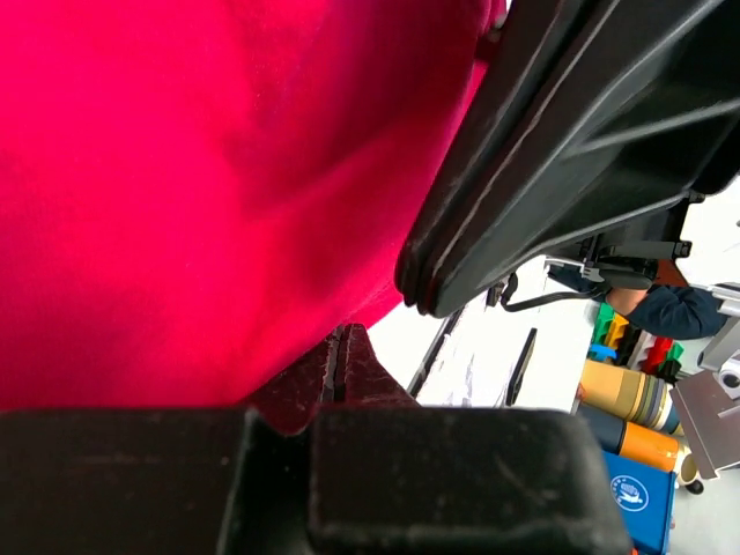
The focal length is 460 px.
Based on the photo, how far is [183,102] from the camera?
90 mm

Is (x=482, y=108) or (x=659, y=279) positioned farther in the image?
(x=659, y=279)

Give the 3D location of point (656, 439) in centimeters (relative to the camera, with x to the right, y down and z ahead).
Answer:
(134.2, 71.9, 204.3)

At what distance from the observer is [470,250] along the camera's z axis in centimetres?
7.4

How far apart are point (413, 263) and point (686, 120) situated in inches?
2.41

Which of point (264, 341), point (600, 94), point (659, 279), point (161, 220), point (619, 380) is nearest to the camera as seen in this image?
point (600, 94)

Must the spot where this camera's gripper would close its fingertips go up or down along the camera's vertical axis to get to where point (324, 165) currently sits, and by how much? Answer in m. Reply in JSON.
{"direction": "up", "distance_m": 0.051}

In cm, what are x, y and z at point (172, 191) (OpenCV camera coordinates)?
(-3.9, -1.9, 9.5)

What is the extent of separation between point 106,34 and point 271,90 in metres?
0.040

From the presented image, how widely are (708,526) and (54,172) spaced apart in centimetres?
257.5

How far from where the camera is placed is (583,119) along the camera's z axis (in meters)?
0.071

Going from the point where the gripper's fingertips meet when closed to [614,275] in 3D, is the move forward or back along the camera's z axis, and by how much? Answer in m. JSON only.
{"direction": "forward", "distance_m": 0.251}

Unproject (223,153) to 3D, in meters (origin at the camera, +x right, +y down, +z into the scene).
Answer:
(-0.032, -0.030, 0.104)

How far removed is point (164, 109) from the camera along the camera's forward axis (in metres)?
0.087

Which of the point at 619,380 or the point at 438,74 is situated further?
the point at 619,380

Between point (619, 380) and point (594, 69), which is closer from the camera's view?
point (594, 69)

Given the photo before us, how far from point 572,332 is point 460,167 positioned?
8.404 feet

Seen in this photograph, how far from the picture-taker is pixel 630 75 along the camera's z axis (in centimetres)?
7.1

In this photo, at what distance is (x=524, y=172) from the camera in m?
0.073

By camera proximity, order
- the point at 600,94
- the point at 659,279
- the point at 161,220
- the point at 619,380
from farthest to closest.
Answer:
the point at 619,380
the point at 659,279
the point at 161,220
the point at 600,94

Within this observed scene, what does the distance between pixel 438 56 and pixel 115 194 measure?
4.28 inches

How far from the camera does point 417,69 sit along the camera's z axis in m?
0.144

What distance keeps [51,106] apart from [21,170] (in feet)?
0.036

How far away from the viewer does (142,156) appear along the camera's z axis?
86 mm

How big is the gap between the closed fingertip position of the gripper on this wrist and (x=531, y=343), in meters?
0.841

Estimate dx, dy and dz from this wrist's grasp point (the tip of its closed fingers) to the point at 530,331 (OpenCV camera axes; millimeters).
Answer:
(347, 83, 768)

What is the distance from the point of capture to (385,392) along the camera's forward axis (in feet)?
0.288
